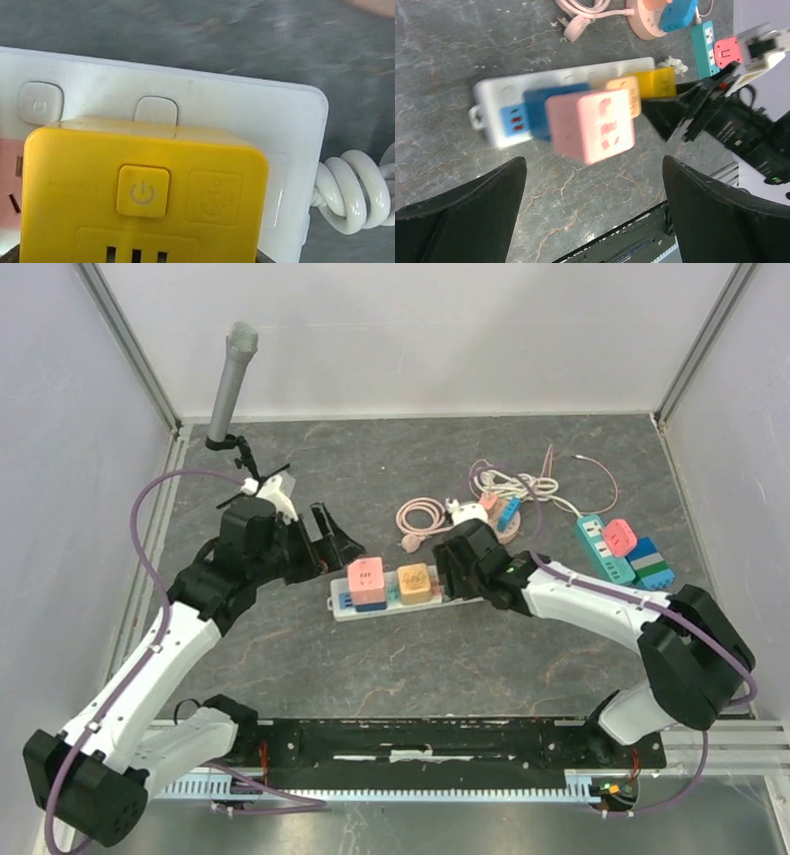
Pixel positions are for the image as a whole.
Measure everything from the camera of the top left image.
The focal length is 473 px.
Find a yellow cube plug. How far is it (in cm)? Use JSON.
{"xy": [138, 231], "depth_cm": 11.5}
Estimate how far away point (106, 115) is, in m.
0.169
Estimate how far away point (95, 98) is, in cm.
16.8
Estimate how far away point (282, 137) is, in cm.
16.8
